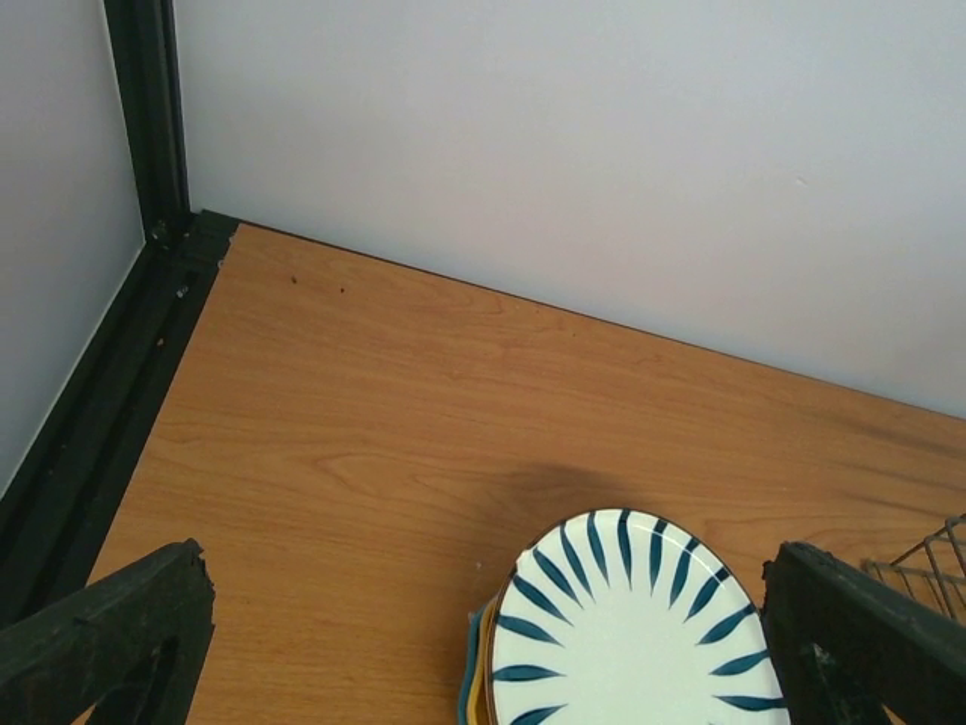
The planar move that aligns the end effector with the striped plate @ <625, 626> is 3.4 in to the right and 9.0 in down.
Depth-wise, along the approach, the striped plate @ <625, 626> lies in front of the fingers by 7.5 in.
